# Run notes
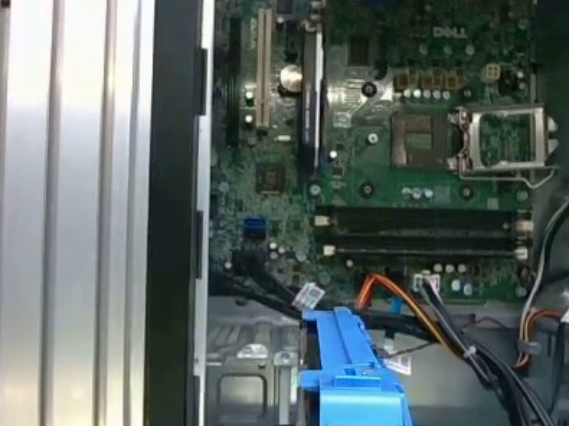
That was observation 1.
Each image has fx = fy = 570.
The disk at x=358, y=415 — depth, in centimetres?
11.4
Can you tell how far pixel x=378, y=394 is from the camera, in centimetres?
12.0
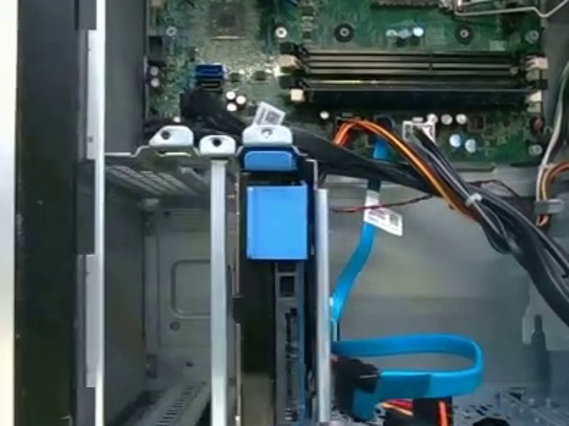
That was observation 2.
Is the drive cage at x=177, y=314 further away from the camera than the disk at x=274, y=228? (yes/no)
Yes
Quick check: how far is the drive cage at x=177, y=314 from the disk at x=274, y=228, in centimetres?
17.3
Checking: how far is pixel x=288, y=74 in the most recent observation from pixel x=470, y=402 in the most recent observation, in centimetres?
23.2
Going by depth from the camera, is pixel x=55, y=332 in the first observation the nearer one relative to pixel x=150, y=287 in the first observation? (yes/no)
No
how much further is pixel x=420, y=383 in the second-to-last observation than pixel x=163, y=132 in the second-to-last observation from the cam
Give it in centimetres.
16.9
